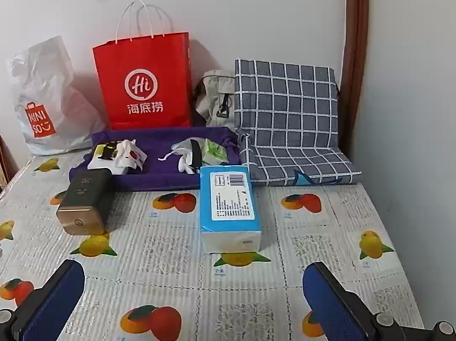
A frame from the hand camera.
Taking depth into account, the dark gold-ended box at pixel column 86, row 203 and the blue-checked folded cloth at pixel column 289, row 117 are 0.484 m apart.
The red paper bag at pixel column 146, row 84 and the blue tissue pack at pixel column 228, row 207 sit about 0.398 m from each other.
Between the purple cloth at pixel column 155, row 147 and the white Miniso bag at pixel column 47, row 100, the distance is 0.311 m.
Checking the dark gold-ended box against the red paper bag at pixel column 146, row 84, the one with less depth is the dark gold-ended box.
